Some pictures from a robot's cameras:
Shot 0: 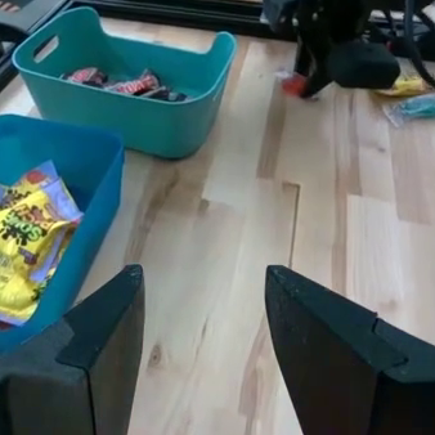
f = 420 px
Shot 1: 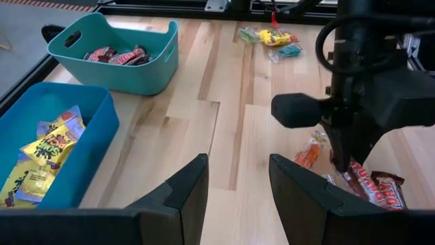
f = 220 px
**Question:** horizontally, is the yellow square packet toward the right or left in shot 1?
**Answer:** Left

